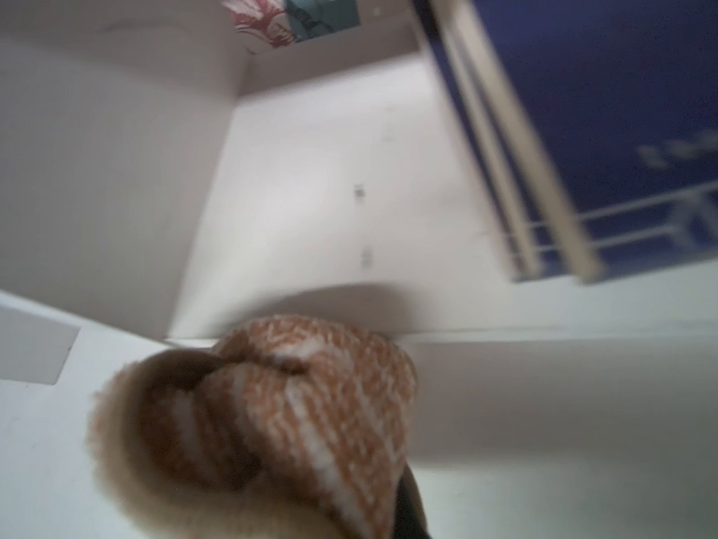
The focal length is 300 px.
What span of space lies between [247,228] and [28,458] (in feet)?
0.95

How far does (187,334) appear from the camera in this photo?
101mm

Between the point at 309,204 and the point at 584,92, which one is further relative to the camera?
the point at 309,204

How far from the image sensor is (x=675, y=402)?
158mm

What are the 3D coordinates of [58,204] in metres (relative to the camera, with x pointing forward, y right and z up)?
(0.081, -0.083, 0.017)

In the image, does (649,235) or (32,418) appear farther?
(32,418)

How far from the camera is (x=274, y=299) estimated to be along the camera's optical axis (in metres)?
0.10

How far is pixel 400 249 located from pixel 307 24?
0.43 m

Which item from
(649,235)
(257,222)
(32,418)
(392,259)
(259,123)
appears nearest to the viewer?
(649,235)

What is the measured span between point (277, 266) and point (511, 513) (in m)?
0.16

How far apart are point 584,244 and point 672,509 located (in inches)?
6.34

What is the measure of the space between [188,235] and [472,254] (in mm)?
107

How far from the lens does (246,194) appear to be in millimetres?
127

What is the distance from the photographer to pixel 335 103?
139 mm

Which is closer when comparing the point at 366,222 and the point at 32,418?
the point at 366,222

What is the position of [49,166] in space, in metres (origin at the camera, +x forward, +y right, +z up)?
(0.081, -0.085, 0.026)

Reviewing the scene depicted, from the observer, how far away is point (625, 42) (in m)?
0.09

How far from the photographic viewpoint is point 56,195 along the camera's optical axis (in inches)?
3.18

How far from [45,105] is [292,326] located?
91 millimetres

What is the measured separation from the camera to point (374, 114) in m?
0.13

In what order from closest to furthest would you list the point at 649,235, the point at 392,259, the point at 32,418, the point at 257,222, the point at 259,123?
the point at 649,235, the point at 392,259, the point at 257,222, the point at 259,123, the point at 32,418

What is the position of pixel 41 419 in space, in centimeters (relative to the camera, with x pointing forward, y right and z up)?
(24.5, -26.4, -11.6)

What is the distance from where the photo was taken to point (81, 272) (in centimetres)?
8.3
